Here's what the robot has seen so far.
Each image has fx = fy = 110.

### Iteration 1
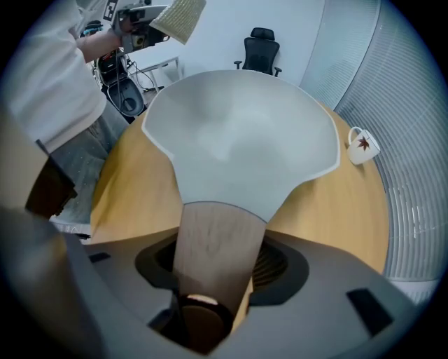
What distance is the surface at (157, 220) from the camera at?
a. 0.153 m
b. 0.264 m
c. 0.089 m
a.
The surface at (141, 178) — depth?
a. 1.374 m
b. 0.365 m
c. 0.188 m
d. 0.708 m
c.

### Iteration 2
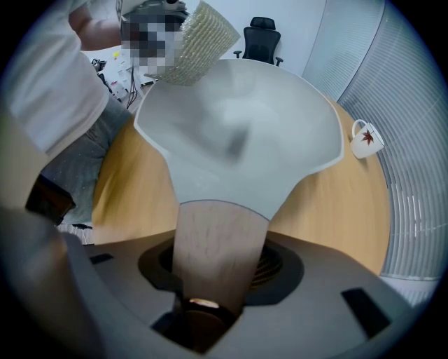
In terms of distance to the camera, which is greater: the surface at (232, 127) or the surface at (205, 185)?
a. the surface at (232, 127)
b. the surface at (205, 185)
a.
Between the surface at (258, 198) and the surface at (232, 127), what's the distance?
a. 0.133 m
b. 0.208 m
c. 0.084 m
a.
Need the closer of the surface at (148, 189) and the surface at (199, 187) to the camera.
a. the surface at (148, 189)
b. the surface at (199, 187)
b.
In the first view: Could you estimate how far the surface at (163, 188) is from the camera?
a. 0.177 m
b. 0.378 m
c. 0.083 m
a.
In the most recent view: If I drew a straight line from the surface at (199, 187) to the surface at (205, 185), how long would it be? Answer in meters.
0.004 m.
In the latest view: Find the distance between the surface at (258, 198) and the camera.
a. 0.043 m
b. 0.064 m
b.
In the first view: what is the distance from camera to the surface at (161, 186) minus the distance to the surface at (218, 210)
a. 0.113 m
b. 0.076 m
a.
